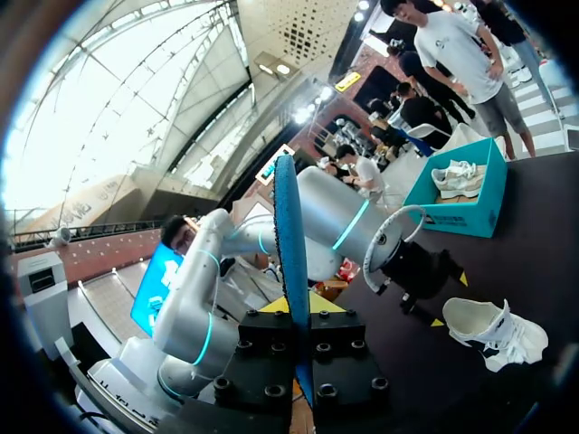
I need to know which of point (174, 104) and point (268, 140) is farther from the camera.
Point (268, 140).
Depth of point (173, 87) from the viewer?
2.98 m.
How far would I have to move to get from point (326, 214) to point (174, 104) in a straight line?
5.55 m.
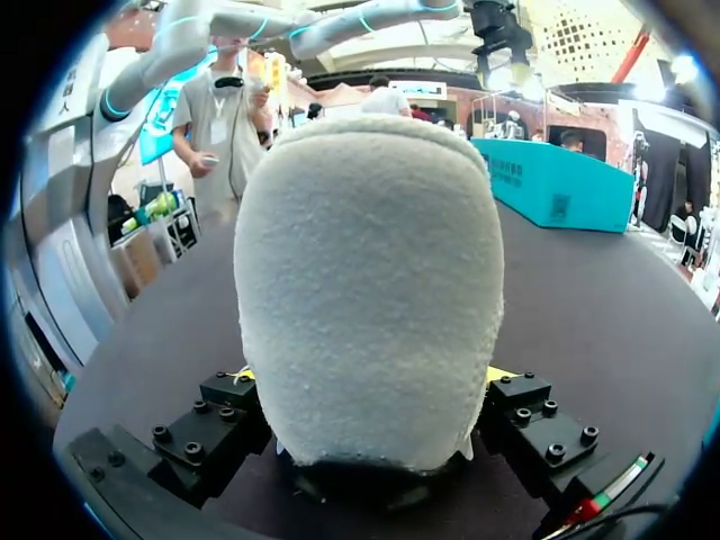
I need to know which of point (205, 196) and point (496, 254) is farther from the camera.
Point (205, 196).
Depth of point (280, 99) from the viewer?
3.28 m.
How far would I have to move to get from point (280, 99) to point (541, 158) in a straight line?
4.83 m.
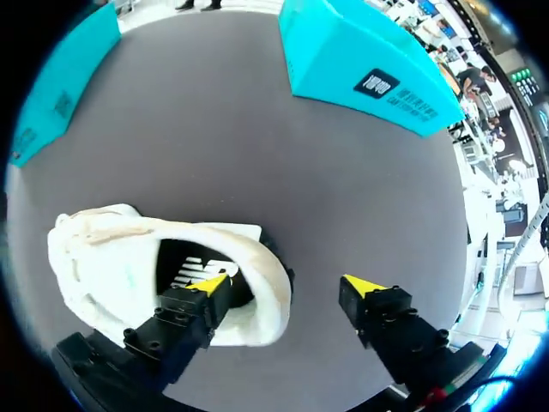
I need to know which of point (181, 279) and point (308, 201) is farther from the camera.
Point (308, 201).
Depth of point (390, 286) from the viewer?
0.25 m.
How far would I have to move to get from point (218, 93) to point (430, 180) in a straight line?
0.45 m.
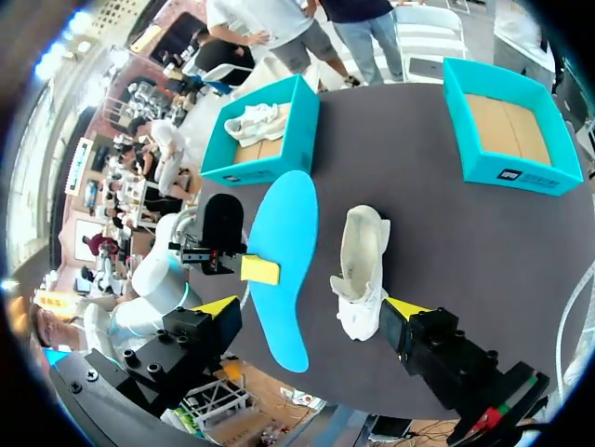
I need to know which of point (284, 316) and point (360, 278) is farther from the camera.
Point (360, 278).
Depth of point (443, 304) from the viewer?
0.34 m.
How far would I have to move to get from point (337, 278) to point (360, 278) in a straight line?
0.10 m.
